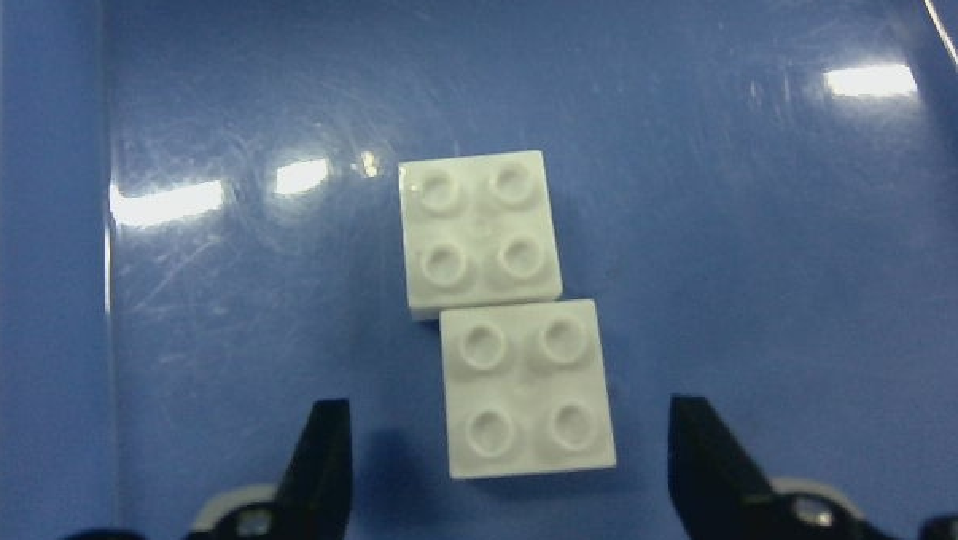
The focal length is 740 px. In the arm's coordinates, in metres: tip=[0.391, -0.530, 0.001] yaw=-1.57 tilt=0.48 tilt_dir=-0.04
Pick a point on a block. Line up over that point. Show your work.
Block: at (525, 397)
Going straight down, the gripper lands at: (509, 437)
Error right in the image ≈ 0.002 m
Error up in the image ≈ 0.007 m
Image right, in the arm's axes = (cos(yaw), sin(yaw)) = (cos(-1.57), sin(-1.57)) = (0.001, -1.000)
Image up, in the arm's axes = (-sin(yaw), cos(yaw)) = (1.000, 0.001)
Move = error right × image right + error up × image up = 0.002 × (0.001, -1.000) + 0.007 × (1.000, 0.001) = (0.007, -0.002) m
New position = tip + move = (0.391, -0.530) + (0.007, -0.002) = (0.398, -0.532) m
Length of the move = √(0.007² + (-0.002)²) = 0.007 m
Already lined up (within 0.02 m)? 0.007 < 0.02, so yes
